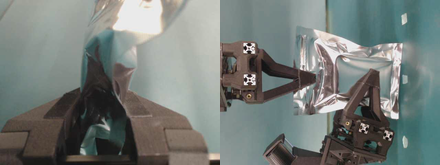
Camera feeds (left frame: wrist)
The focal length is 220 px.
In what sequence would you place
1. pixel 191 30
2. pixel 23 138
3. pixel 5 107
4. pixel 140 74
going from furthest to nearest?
1. pixel 191 30
2. pixel 140 74
3. pixel 5 107
4. pixel 23 138

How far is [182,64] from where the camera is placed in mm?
213

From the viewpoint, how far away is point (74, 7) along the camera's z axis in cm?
24.7

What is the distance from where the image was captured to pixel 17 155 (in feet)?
0.246

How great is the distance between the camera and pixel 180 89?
19.2 centimetres

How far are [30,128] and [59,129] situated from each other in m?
0.012

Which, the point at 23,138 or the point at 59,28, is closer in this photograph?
the point at 23,138

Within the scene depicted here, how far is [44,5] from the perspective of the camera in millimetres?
242

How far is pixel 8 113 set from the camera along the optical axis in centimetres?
15.4

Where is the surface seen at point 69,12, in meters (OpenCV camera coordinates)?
(-0.041, -0.075, 0.239)

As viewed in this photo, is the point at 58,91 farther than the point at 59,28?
No

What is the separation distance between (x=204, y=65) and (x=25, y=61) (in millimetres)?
169

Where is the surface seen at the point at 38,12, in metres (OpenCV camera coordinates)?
(-0.072, -0.073, 0.232)

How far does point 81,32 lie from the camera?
22.1cm

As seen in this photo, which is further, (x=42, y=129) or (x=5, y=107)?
(x=5, y=107)

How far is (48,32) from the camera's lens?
0.701 feet

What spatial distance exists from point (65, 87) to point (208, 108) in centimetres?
11.9

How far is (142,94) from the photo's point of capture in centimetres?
18.4

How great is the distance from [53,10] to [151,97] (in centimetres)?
14.3

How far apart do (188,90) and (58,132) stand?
0.464ft

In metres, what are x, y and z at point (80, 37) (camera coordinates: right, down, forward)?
(-0.025, -0.043, 0.216)

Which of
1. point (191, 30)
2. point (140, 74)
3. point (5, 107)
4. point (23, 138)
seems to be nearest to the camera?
point (23, 138)
